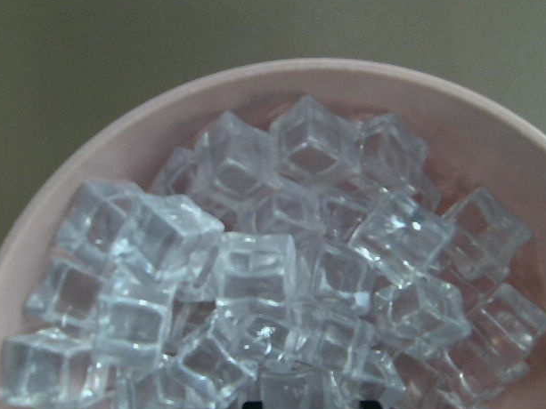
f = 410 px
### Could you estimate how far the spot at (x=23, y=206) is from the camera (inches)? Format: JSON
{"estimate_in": 8.5}

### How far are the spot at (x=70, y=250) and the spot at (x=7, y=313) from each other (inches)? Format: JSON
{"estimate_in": 1.0}

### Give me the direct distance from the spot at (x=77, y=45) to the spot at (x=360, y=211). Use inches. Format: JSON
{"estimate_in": 7.1}

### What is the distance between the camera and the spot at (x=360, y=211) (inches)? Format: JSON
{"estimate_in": 5.6}

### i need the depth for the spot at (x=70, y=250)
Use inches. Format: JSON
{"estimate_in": 5.2}

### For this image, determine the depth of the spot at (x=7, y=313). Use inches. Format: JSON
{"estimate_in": 4.7}

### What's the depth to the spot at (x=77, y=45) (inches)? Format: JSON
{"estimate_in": 8.7}

